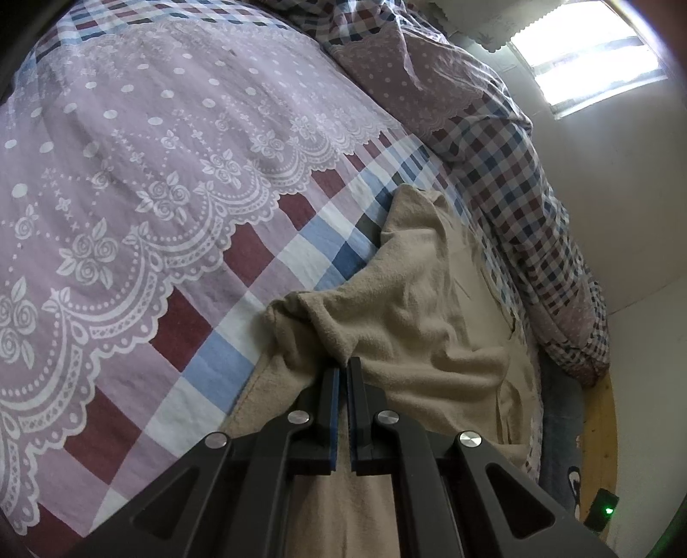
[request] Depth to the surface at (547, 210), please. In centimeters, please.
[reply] About 45.8 cm.
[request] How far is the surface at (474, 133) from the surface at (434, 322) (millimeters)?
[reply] About 434 mm.
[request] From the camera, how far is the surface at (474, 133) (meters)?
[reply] About 0.381 m.
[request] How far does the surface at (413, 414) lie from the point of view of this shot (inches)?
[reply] About 5.4 in.
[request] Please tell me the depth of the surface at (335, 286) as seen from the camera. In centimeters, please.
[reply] About 14.4 cm.
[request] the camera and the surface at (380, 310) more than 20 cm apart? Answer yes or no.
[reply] No.
